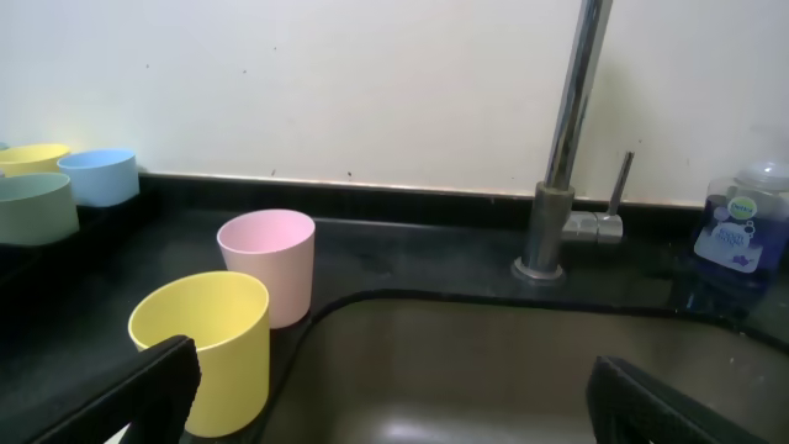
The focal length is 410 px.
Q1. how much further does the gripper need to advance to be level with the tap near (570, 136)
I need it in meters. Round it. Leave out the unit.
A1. 0.30

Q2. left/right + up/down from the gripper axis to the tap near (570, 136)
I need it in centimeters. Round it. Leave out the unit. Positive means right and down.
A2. (16, 3)

